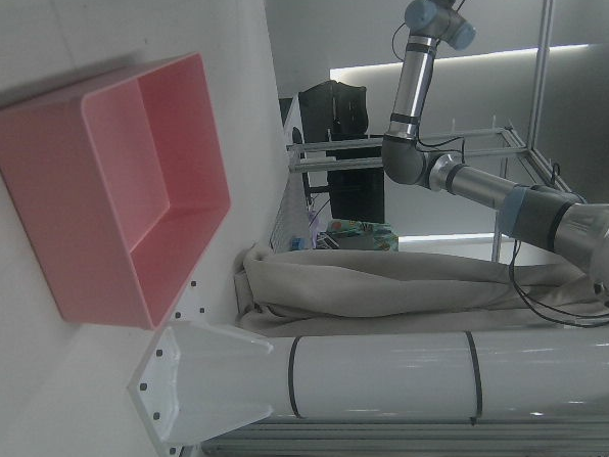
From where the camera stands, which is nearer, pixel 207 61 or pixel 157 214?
pixel 157 214

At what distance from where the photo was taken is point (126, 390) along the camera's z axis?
0.612 metres

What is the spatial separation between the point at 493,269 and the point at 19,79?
100.8 centimetres

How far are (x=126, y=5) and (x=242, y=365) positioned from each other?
0.543m

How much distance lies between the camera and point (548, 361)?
64.7 cm

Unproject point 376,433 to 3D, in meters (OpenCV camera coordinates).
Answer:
(0.124, 0.355, 0.812)

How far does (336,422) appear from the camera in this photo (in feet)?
2.669

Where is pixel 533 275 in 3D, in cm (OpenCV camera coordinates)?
(53.7, 11.0, 109.7)

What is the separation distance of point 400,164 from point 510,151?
2.157 feet

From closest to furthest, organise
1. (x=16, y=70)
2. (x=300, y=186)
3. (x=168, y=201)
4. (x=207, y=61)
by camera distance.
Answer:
(x=16, y=70)
(x=168, y=201)
(x=207, y=61)
(x=300, y=186)

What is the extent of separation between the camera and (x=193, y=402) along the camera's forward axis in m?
0.710

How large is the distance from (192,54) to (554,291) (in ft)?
2.965

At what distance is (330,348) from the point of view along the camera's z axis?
711 millimetres

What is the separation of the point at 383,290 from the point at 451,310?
0.170m

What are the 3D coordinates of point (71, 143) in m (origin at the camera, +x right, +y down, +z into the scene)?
(-0.195, -0.071, 0.397)

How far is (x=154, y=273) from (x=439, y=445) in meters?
0.569

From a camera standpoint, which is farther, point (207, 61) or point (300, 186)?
point (300, 186)

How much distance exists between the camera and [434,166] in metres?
1.337

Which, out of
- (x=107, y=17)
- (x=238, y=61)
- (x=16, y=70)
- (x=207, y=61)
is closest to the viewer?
(x=16, y=70)

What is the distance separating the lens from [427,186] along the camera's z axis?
1384mm

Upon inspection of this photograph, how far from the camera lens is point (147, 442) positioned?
65.9cm

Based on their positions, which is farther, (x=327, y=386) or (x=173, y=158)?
(x=173, y=158)

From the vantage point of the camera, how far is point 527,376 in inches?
25.36
